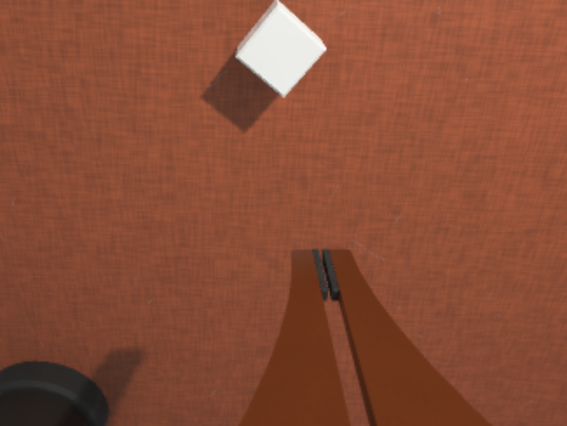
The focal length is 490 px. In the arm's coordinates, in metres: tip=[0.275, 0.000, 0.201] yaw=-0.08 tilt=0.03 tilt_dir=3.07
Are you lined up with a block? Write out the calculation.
Block: at (280, 48)
Going straight down, the gripper lands at: (294, 118)
Error right in the image ≈ -0.009 m
Error up in the image ≈ 0.043 m
Image right, in the arm's axes = (cos(yaw), sin(yaw)) = (cos(-0.08), sin(-0.08)) = (0.997, -0.080)
Image up, in the arm's axes = (-sin(yaw), cos(yaw)) = (0.080, 0.997)
Move = error right × image right + error up × image up = -0.009 × (0.997, -0.080) + 0.043 × (0.080, 0.997) = (-0.006, 0.044) m
Goal = tip + move = (0.275, 0.000) + (-0.006, 0.044) = (0.269, 0.044) m
Length of the move = √((-0.006)² + 0.044²) = 0.044 m
Lined up (within 0.02 m)? 0.044 ≥ 0.02, so no
